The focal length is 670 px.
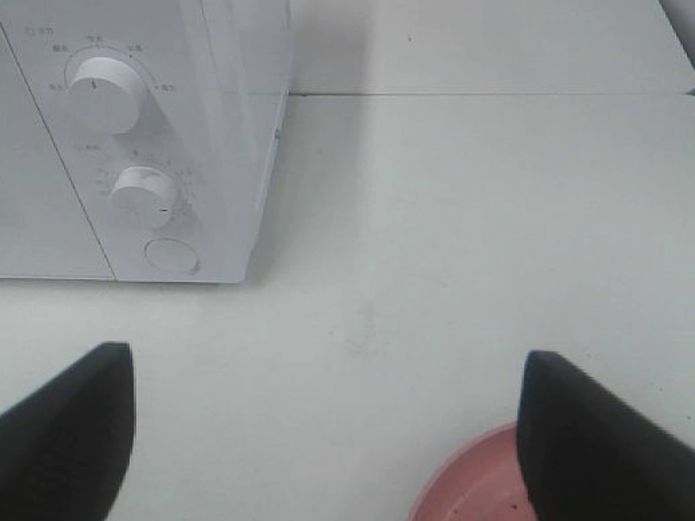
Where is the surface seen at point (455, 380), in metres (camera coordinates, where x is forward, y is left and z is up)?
(0.427, -0.067, -0.075)

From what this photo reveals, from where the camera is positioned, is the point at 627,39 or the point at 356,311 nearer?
the point at 356,311

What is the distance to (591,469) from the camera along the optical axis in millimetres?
98

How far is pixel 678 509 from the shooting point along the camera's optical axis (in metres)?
0.08

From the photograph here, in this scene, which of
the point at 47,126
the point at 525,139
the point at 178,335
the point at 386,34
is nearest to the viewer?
the point at 47,126

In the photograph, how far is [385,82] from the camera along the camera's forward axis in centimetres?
63.7

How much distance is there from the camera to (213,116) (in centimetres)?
37.0

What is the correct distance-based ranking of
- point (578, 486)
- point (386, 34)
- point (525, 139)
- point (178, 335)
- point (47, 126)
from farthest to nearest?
point (386, 34) → point (525, 139) → point (178, 335) → point (47, 126) → point (578, 486)

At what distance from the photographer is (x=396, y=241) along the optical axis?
19.90 inches

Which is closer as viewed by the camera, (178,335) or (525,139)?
(178,335)

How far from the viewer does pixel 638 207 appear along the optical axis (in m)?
0.52

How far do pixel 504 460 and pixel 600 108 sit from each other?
356 mm

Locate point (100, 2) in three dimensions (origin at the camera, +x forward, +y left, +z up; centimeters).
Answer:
(30.6, 11.6, 12.1)

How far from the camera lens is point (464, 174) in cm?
55.0

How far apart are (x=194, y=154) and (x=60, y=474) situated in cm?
30.7

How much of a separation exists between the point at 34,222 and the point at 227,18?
182 millimetres

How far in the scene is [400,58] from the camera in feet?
2.17

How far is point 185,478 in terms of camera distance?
392 millimetres

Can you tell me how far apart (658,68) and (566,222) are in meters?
0.23

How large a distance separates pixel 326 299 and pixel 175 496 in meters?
0.16

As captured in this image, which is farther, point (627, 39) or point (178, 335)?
point (627, 39)

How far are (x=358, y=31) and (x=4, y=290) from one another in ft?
1.40

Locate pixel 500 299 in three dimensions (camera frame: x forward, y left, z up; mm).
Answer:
(467, -106, -27)
